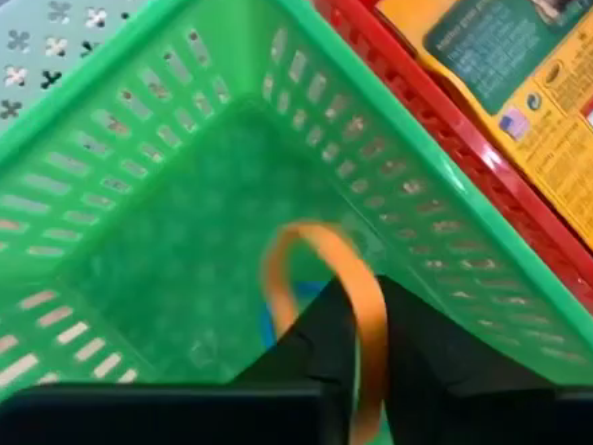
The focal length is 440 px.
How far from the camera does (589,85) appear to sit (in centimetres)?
14.0

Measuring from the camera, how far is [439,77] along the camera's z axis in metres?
0.13

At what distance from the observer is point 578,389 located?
35mm

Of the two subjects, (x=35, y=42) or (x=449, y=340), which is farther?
(x=35, y=42)

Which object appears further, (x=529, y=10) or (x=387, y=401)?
(x=529, y=10)

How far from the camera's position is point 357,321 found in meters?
0.08

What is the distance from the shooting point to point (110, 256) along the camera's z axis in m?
0.15

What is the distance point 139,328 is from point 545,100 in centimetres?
15.4

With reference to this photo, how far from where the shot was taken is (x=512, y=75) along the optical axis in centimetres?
13.7

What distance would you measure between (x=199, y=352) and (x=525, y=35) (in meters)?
0.15

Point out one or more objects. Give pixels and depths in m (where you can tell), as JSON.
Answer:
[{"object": "orange band", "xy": [369, 319]}, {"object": "green basket", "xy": [159, 168], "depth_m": 0.145}]

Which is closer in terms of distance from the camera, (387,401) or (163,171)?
(387,401)

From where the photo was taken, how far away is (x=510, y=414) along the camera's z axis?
0.04 metres

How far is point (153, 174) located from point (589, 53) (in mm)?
151

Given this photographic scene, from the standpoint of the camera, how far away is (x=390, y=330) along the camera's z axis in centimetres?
8.2

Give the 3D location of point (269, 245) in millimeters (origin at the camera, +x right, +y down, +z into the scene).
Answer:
(-9, 8, 151)

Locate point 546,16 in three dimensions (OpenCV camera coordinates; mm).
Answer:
(82, -68, 137)
